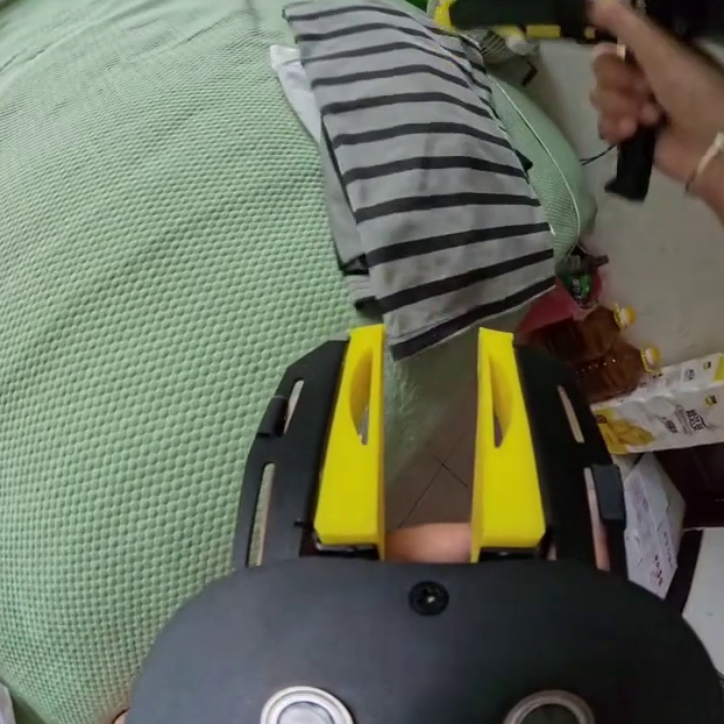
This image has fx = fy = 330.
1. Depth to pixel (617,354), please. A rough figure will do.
I'd estimate 93 cm.
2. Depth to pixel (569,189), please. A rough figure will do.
I'd estimate 57 cm.
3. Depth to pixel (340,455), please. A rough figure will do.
I'd estimate 8 cm.
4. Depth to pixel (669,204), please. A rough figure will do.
I'd estimate 59 cm.
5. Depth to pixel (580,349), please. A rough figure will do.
I'd estimate 102 cm.
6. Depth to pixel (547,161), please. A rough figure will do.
I'd estimate 56 cm.
